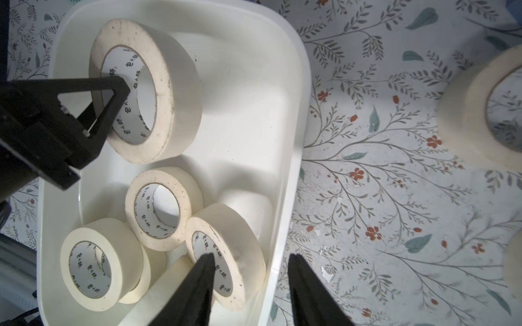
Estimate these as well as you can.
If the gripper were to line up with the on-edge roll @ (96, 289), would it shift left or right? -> Left
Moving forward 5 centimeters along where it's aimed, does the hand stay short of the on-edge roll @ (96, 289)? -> Yes
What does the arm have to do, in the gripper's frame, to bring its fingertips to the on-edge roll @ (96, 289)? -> Left: 23.5 centimeters, then down: 19.7 centimeters, then forward: 10.0 centimeters
